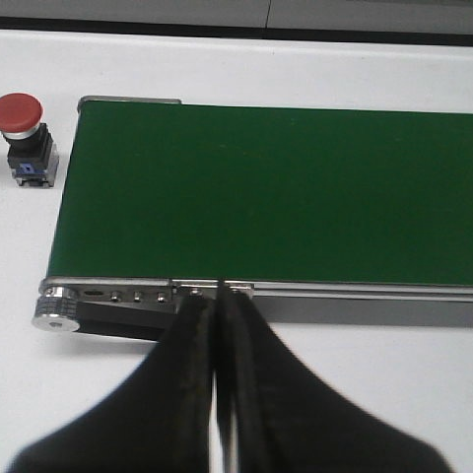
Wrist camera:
Question: Depth to the red button @ (16,112), please. Measure in inches.
Answer: Roughly 14.2 in

Question: How far left or right should I steer the arm to line up with the red button @ (16,112), in inches?
Answer: Left: 5.6 in

Question: Say whether I should move up or down, in my camera's view, to point at the red button @ (16,112).
Answer: Up

